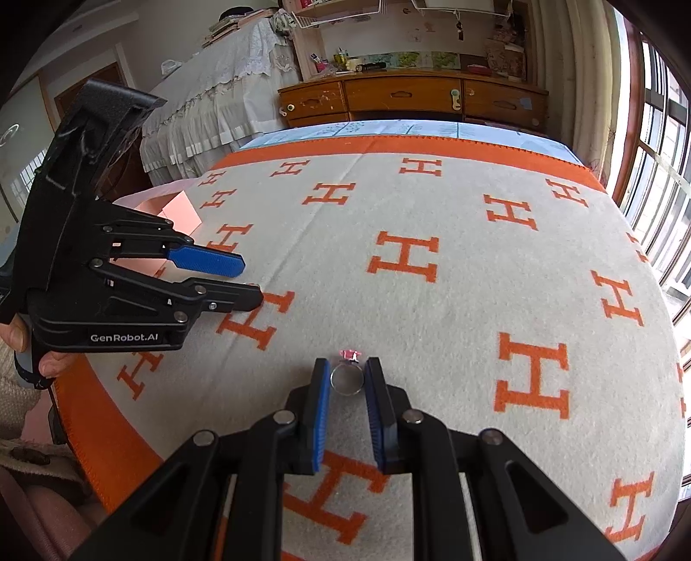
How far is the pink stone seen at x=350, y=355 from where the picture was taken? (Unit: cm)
12.9 centimetres.
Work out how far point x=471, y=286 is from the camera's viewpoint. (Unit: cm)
15.1 centimetres.
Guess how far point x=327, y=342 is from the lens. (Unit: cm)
14.7 centimetres.
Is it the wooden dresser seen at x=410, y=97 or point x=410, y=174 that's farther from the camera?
The wooden dresser seen at x=410, y=97.
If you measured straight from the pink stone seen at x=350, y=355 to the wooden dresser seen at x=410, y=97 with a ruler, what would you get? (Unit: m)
1.103 metres.
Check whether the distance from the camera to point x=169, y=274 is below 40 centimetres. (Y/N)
Y.
